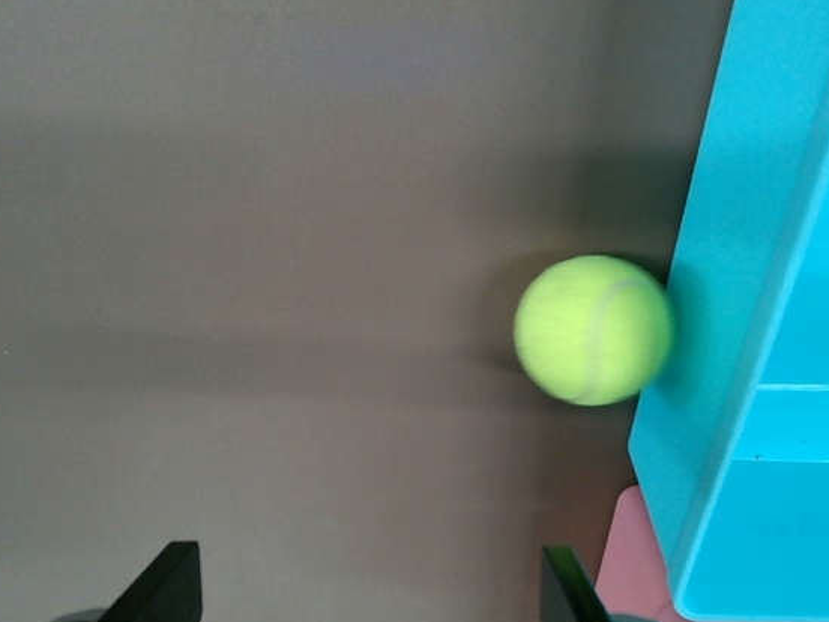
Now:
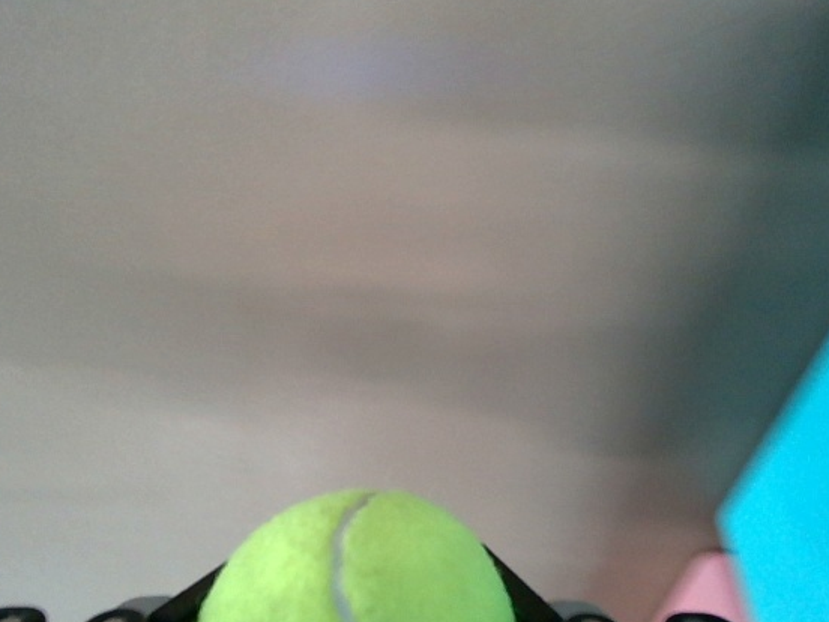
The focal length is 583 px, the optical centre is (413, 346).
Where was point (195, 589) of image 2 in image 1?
on the gripper
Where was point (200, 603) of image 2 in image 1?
on the gripper
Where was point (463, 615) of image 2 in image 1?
moved
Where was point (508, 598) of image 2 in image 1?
on the gripper
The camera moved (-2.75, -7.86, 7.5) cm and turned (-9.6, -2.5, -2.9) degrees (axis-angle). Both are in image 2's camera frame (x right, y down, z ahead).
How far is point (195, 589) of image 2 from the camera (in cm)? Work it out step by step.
Match in image 1: it moves with the camera, so can't triangulate
Estimated depth ≈ 12.1 cm
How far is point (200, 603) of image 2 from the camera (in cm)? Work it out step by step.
Match in image 1: it moves with the camera, so can't triangulate
Estimated depth ≈ 11.4 cm
